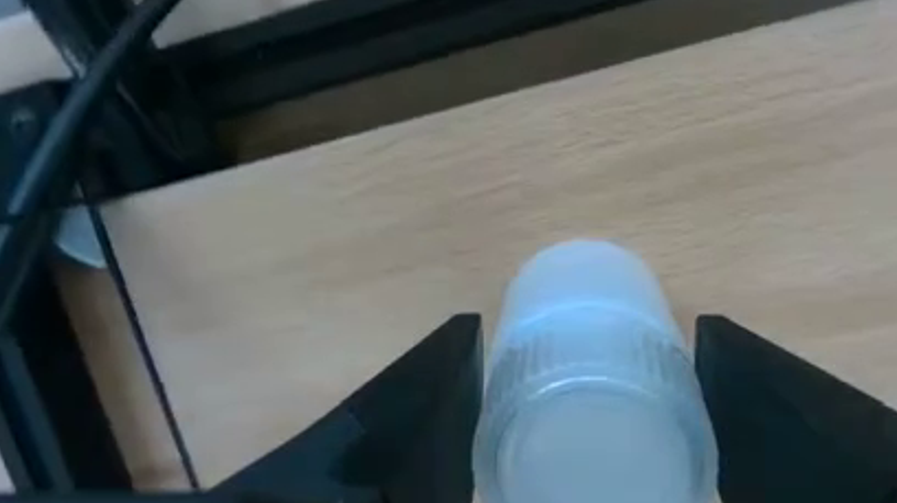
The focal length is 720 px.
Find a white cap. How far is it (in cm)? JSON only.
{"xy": [594, 436], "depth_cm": 8.6}
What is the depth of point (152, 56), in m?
0.169
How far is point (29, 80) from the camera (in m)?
0.197
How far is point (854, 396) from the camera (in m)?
0.077
